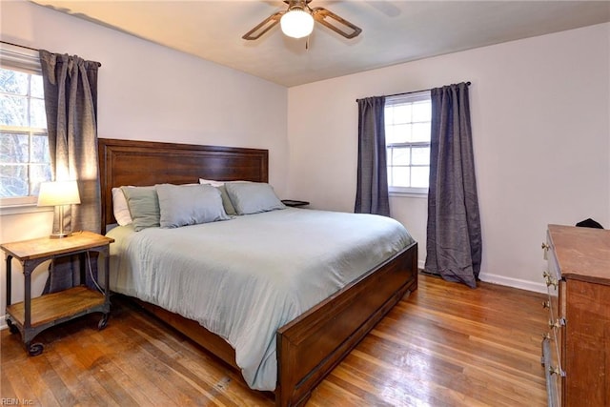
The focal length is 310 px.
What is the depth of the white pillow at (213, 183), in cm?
346.7
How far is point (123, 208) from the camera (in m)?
2.715
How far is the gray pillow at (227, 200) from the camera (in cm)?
321.7
